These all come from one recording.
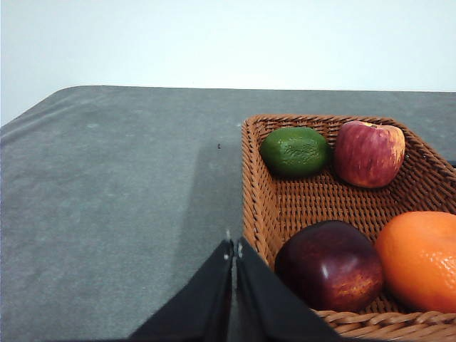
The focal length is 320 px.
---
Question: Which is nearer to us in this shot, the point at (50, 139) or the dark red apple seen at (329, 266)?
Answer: dark red apple seen at (329, 266)

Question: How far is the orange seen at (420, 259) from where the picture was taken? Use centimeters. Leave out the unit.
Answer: 20.6

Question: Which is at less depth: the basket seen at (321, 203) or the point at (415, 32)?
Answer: basket seen at (321, 203)

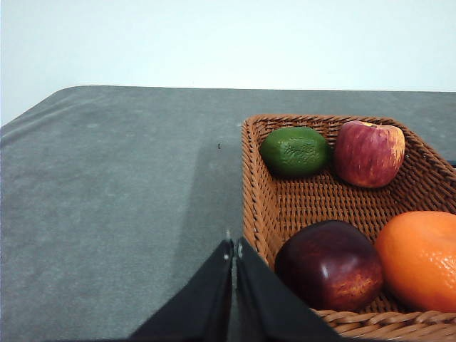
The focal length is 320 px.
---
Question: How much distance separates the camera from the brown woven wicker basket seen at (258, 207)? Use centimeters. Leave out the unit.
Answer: 24.6

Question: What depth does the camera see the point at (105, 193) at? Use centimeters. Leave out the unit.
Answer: 37.0

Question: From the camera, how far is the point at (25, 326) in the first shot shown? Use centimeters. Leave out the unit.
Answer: 22.9

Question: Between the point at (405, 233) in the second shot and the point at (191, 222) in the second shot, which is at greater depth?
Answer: point at (191, 222) in the second shot

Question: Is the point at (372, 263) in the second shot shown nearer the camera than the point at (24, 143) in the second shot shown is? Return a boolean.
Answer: true

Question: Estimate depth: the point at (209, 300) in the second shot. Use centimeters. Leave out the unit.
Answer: 8.3

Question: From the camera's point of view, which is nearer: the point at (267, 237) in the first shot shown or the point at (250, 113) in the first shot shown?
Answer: point at (267, 237) in the first shot shown

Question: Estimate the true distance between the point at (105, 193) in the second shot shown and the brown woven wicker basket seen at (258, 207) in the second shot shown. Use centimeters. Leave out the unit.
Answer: 20.7

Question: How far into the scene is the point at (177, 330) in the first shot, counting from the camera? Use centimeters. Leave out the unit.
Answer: 7.1

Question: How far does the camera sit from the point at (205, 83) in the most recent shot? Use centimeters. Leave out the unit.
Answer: 72.4

